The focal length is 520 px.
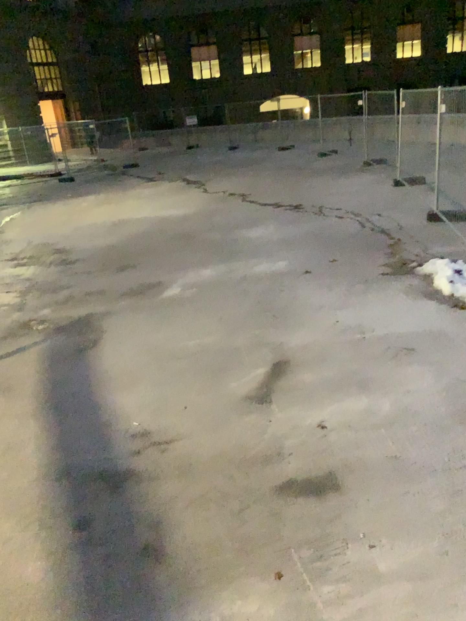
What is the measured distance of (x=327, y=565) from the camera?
8.33ft

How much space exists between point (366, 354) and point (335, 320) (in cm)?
69

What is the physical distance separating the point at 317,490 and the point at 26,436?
2.11 metres

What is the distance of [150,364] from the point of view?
456cm

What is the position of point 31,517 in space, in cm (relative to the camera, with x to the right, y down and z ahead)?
(-117, 124, 302)

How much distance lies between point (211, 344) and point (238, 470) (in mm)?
1712

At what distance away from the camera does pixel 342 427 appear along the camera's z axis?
3484 millimetres

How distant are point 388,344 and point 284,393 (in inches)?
43.4

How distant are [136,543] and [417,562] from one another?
4.71 feet

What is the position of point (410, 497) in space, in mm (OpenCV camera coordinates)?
(991, 1076, 2873)

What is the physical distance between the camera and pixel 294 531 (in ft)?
9.02

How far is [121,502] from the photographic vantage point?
10.00 feet

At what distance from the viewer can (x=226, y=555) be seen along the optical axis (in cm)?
265

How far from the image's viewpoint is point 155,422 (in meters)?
3.77

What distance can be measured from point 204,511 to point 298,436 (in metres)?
0.85

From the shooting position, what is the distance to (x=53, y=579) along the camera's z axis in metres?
2.61

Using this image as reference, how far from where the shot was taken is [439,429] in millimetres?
3359

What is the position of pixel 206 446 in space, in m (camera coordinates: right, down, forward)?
(-0.17, 0.95, 3.46)
